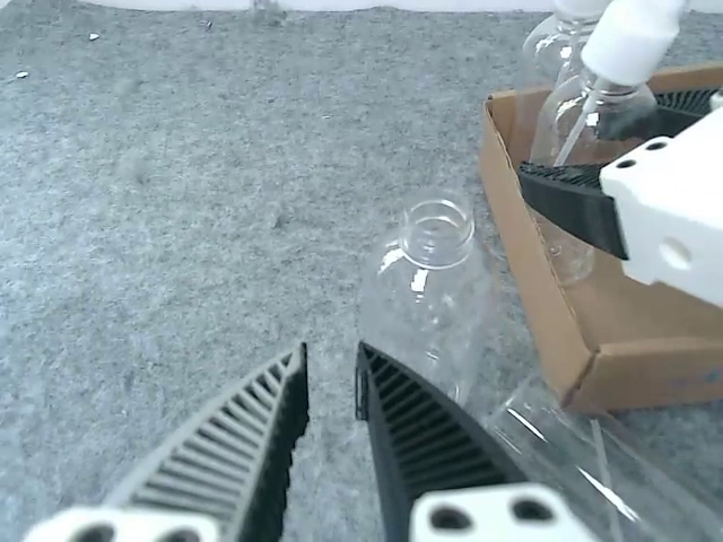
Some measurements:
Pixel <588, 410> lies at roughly 0.232 meters from the camera.
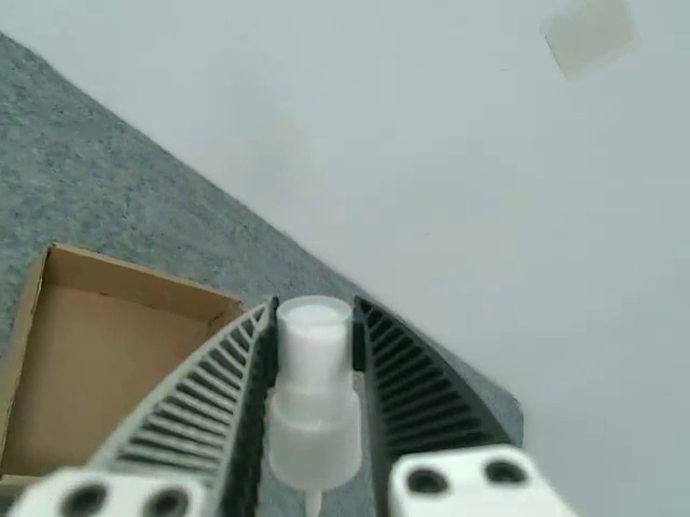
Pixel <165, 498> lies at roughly 0.071 meters from the camera.
